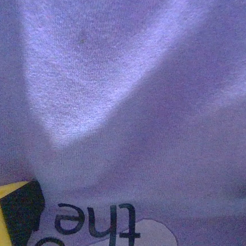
Prompt: Report fingertip-to-lavender t-shirt at (x=149, y=86) range.
(1) 1.8 centimeters
(2) 3.9 centimeters
Response: (2) 3.9 centimeters

